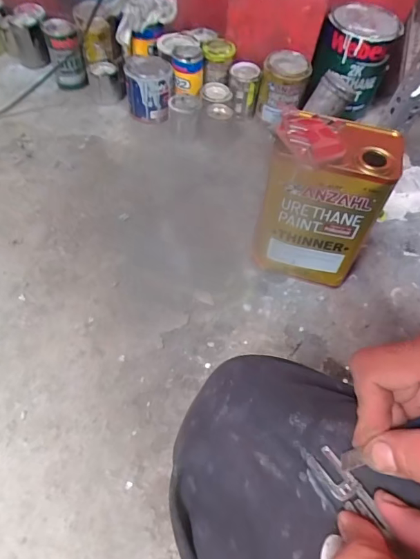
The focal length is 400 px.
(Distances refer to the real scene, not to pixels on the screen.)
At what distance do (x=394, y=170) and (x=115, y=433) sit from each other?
1.641 feet

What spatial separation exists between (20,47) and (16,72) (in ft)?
0.203

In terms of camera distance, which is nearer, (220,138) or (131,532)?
(131,532)

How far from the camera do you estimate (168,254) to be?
0.745 metres

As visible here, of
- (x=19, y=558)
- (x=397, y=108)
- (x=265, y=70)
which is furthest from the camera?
(x=265, y=70)

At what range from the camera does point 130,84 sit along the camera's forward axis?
0.894 meters

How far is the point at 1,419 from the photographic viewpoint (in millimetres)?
540

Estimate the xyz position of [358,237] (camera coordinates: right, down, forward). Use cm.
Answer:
(21.8, -6.2, 58.8)

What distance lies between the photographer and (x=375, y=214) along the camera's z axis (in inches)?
21.58

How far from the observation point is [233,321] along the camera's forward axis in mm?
657

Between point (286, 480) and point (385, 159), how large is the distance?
43.8 cm

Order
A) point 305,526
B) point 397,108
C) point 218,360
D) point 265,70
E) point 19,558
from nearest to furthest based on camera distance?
point 305,526 → point 19,558 → point 218,360 → point 397,108 → point 265,70

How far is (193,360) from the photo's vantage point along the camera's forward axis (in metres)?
0.603

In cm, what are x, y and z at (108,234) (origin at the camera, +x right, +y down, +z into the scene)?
(-18.9, -8.3, 74.9)

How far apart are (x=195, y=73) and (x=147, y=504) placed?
33.40 inches

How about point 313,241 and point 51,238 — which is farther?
point 51,238

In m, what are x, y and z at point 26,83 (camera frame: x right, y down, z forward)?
(-0.466, -0.499, 1.018)

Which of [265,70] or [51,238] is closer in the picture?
[51,238]

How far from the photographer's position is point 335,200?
1.786 feet

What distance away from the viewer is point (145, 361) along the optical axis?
600mm

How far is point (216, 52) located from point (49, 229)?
1.799 ft

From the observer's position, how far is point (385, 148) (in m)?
0.533

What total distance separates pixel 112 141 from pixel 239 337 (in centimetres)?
56.2
